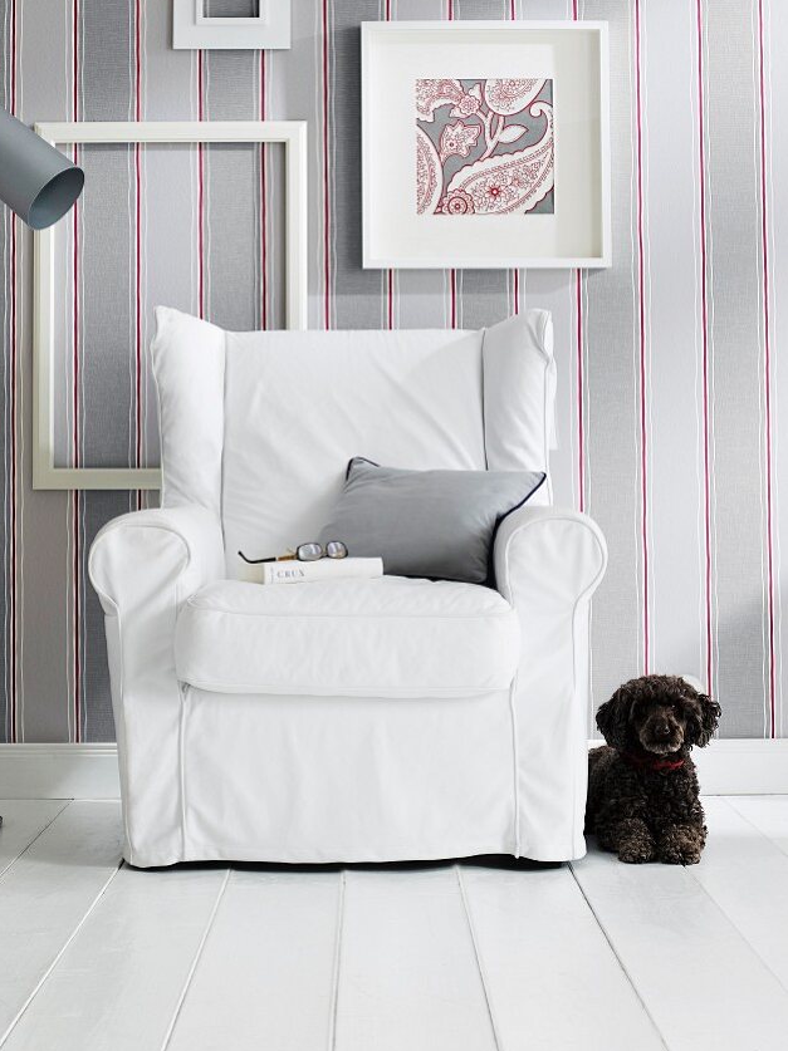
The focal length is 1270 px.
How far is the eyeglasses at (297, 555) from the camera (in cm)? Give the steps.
Endpoints: (238, 557), (348, 549)
Physical span ≈ 20.3 cm
Apparent span = √((348 − 238)² + (557 − 549)²) = 110 px
Depth = focal length × physical span / apparent span = 1270 × 20.3 / 110 = 234.4 cm
